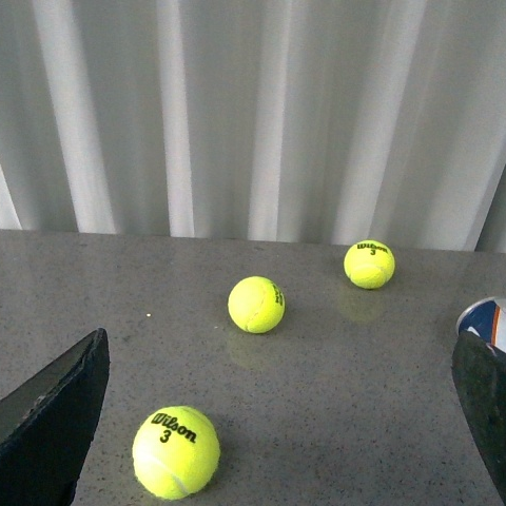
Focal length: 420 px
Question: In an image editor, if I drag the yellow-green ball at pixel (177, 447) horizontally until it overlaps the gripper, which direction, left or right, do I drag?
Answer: right

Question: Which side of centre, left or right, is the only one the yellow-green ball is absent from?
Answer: right

